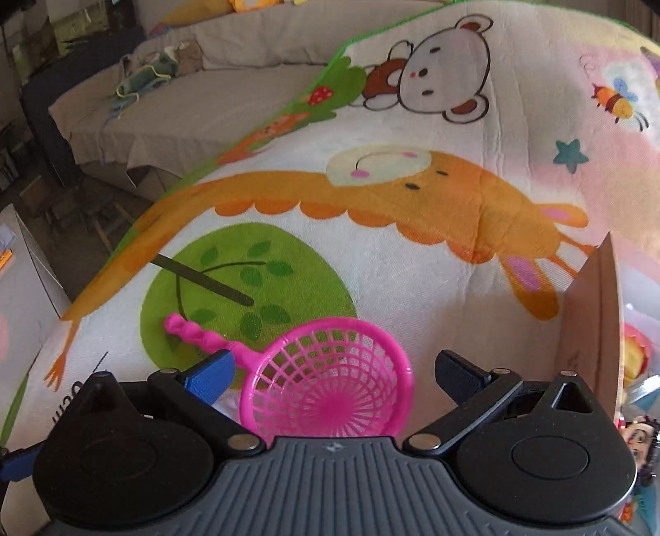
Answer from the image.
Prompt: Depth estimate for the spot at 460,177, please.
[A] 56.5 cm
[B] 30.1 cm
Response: B

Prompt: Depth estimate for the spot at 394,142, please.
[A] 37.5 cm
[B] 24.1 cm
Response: A

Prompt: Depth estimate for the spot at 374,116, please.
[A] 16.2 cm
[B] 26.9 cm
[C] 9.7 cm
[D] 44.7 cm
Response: D

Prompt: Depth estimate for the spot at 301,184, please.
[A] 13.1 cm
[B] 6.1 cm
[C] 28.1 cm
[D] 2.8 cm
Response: C

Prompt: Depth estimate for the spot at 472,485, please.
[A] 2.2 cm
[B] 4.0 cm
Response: B

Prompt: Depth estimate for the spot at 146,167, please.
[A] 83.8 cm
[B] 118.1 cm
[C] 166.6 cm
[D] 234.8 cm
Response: A

